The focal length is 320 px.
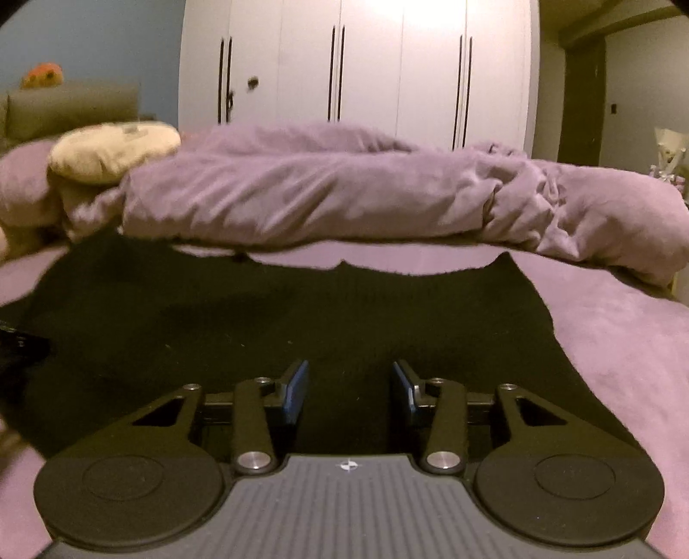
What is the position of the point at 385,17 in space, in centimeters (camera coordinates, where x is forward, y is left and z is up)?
(145.2, -23.3, 168.5)

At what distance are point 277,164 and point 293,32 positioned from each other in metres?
1.83

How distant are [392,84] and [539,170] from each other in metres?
1.58

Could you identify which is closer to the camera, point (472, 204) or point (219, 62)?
point (472, 204)

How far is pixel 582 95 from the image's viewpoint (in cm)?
217.5

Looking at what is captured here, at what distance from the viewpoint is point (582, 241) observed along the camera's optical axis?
1.400 ft

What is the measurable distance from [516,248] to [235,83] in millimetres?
2144

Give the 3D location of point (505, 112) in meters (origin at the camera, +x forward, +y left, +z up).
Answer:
(1.606, -0.981, 1.104)

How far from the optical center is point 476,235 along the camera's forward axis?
50.5cm

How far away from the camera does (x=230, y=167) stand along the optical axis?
50.9 centimetres

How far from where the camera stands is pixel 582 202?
42.2 cm

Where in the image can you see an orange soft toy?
(43,75)

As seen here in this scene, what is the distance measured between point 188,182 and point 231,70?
75.47 inches

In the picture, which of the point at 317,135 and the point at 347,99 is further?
the point at 347,99

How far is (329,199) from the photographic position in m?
0.47

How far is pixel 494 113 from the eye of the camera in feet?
5.34

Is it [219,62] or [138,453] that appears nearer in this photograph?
[138,453]

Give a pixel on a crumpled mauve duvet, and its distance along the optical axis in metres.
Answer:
(323, 198), 0.465 metres

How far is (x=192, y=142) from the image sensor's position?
745mm
